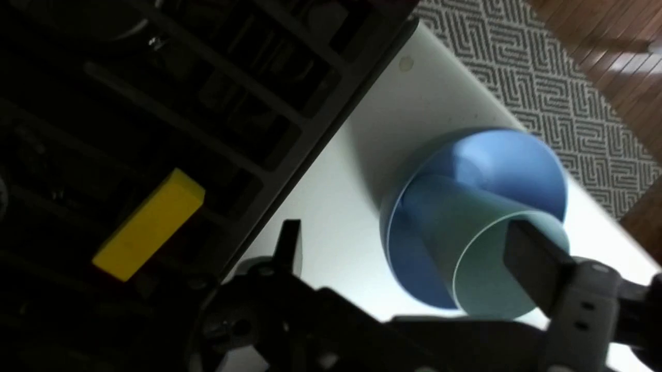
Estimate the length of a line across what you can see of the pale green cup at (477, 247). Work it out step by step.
Real span ≈ 8.2 cm
Edge pixels: (457, 305), (495, 195)
Span in pixels = √((495 - 457)² + (305 - 195)²) = 116 px
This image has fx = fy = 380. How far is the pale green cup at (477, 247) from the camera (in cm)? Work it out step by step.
Distance = focal length · real span / span in pixels = 380 · 8.2 / 116 = 26.9 cm
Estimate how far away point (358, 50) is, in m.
0.27
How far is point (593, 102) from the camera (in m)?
1.44
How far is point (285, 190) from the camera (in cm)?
33.4
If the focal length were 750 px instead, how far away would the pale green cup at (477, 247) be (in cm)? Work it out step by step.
Distance = focal length · real span / span in pixels = 750 · 8.2 / 116 = 53.0 cm
